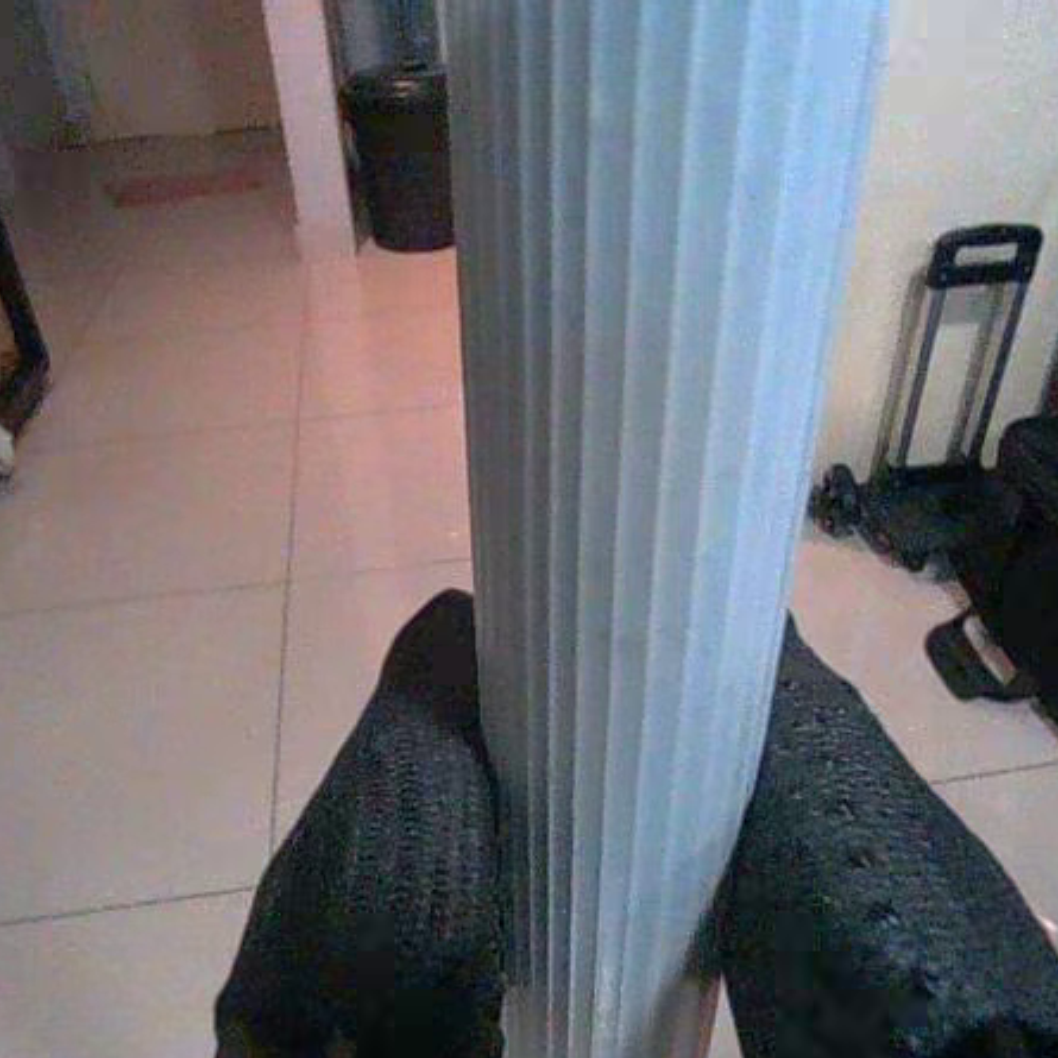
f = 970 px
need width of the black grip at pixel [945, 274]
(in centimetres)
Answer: I'd say 7.3cm.
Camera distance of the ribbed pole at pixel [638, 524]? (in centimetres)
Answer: Close to 5.8cm.
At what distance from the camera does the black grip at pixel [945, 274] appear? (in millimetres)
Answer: About 1247mm.
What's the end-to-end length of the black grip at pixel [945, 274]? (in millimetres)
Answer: I'd guess 144mm.
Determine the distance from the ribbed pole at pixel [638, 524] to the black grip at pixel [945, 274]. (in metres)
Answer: Around 1.367m, point to point.
